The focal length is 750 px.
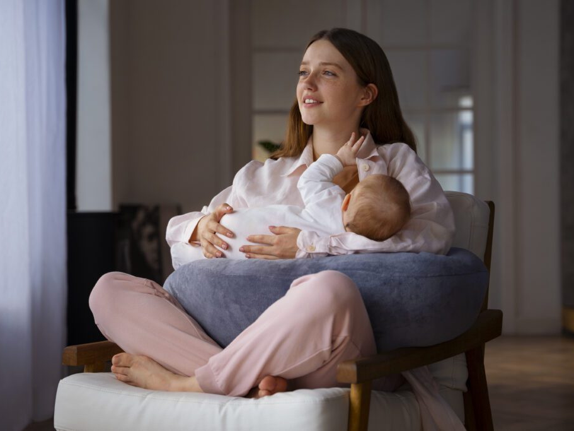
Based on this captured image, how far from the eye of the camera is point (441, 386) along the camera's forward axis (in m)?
1.90

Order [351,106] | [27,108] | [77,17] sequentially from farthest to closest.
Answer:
[77,17], [27,108], [351,106]

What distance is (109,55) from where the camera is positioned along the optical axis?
15.0 feet

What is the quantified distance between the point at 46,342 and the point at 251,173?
1441mm

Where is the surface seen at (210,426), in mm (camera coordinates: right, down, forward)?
(-155, 425, 1523)

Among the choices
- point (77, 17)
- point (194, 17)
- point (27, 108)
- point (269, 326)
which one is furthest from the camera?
point (194, 17)

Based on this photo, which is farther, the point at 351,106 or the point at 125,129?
the point at 125,129

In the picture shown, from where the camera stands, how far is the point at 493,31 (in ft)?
17.9

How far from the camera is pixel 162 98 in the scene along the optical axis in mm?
5304

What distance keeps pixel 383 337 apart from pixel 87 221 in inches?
88.3

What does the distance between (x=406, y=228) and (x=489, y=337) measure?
39 centimetres

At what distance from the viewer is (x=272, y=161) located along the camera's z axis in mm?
2353

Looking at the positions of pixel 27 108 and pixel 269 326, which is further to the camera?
pixel 27 108

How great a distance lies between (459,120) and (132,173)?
2422 millimetres

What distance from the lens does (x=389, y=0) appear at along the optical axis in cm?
554

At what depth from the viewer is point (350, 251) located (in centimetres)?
175

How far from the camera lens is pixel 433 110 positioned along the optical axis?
18.4ft

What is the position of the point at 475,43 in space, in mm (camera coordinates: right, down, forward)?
(1377, -1257, 5526)

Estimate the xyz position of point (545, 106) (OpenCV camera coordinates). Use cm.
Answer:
(183, -76, 534)

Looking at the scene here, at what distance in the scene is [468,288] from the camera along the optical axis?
1632 millimetres

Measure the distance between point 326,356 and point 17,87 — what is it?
1.98 m

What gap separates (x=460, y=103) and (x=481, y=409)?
3.96m
